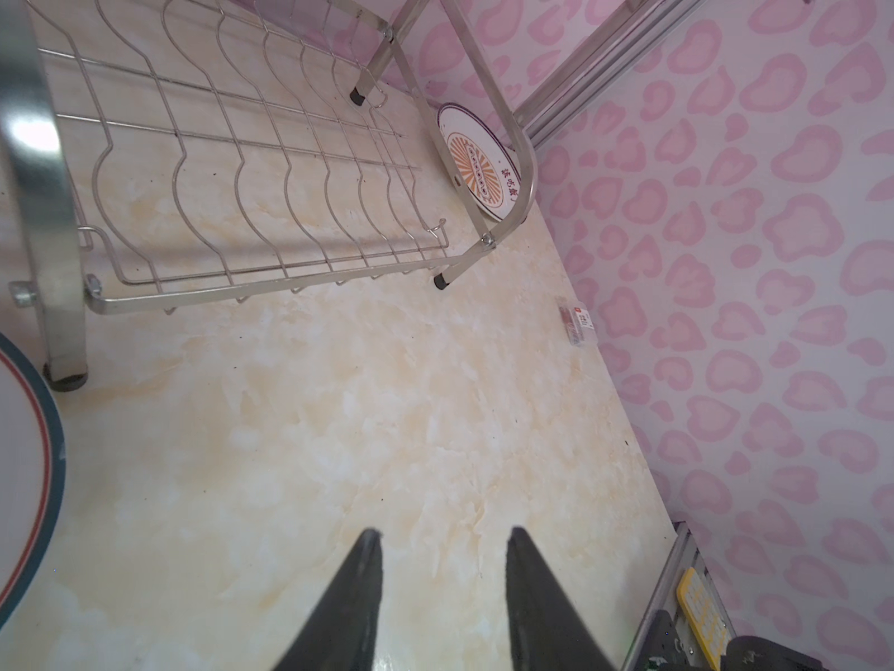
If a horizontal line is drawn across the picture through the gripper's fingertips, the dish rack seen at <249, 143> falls above it.
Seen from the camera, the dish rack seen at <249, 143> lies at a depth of 311 mm.
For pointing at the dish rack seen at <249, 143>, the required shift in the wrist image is up.
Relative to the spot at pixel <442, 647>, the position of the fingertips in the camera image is higher.
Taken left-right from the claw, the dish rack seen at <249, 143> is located 155 mm to the left.
